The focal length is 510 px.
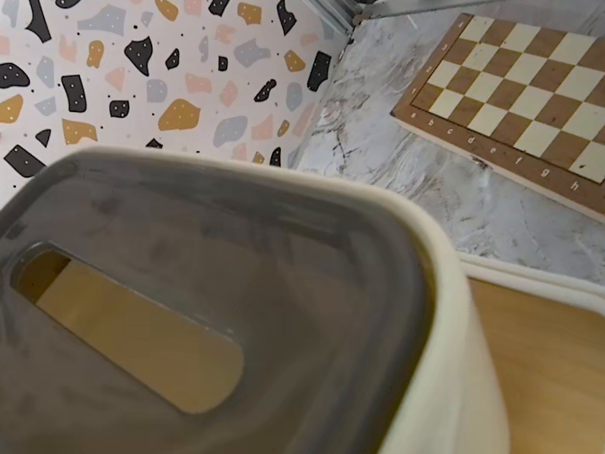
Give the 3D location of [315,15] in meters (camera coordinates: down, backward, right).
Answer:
(-0.289, -0.777, 0.011)

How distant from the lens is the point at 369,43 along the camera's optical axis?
72.3 centimetres

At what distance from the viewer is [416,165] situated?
59.5 centimetres

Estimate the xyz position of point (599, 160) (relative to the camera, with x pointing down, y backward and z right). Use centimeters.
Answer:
(-4.7, -45.0, 21.7)

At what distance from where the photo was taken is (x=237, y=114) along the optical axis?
733 mm

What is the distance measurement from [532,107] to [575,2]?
12.7 centimetres

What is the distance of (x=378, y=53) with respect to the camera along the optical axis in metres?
0.705

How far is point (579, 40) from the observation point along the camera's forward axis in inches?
19.64

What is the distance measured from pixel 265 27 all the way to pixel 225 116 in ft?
0.425

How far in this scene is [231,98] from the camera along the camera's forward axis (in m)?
0.721

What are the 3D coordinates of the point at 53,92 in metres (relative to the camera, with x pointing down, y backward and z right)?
(-0.151, -0.565, -0.299)

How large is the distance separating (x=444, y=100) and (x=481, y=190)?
9.6 centimetres

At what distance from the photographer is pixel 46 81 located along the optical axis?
55.8 cm

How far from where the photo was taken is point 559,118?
1.582 feet

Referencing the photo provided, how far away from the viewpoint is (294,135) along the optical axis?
0.803m
